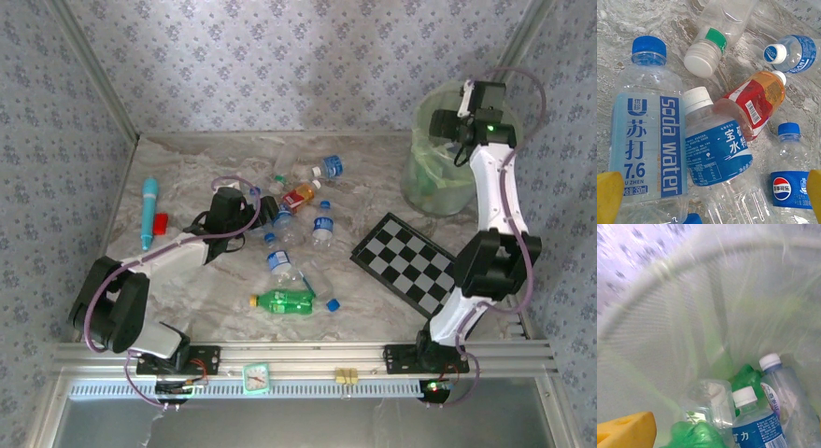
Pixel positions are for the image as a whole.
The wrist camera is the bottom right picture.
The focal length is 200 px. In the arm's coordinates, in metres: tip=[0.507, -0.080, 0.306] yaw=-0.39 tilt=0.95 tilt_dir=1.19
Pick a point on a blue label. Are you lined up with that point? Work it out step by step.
Blue label: pixel (756, 433)
Spot straight below the gripper: (740, 441)
Error right in the picture ≈ 0.019 m
Error up in the picture ≈ 0.008 m
Picture right, in the arm's axes = (cos(yaw), sin(yaw)) = (cos(-0.39), sin(-0.39)) = (0.925, -0.380)
Picture up, in the arm's axes = (-sin(yaw), cos(yaw)) = (0.380, 0.925)
Move = error right × picture right + error up × picture up = 0.019 × (0.925, -0.380) + 0.008 × (0.380, 0.925) = (0.021, 0.000) m
New position = tip + move = (0.507, -0.080) + (0.021, 0.000) = (0.528, -0.080) m
Distance to move = √(0.021² + 0.000²) = 0.021 m
Lined up (within 0.02 m)? 0.021 ≥ 0.02, so no
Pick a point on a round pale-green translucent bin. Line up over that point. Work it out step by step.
Round pale-green translucent bin: pixel (675, 265)
Spot straight below the gripper: (740, 441)
Error right in the picture ≈ -0.044 m
Error up in the picture ≈ 0.106 m
Picture right, in the arm's axes = (cos(yaw), sin(yaw)) = (cos(-0.39), sin(-0.39)) = (0.925, -0.380)
Picture up, in the arm's axes = (-sin(yaw), cos(yaw)) = (0.380, 0.925)
Move = error right × picture right + error up × picture up = -0.044 × (0.925, -0.380) + 0.106 × (0.380, 0.925) = (0.000, 0.115) m
New position = tip + move = (0.507, -0.080) + (0.000, 0.115) = (0.507, 0.035) m
Distance to move = √(0.000² + 0.115²) = 0.115 m
Lined up before moving (within 0.02 m)? 0.115 ≥ 0.02, so no
